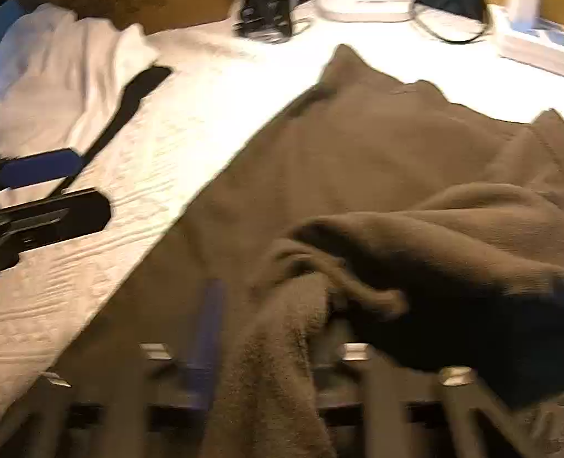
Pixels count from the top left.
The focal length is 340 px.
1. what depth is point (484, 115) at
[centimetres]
18.6 cm
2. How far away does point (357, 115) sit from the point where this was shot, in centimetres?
19.3 cm
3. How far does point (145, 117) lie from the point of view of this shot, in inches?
9.7 in
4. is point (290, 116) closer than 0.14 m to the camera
nope
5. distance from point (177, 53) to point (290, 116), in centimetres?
16.8 cm
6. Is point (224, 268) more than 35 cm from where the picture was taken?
nope
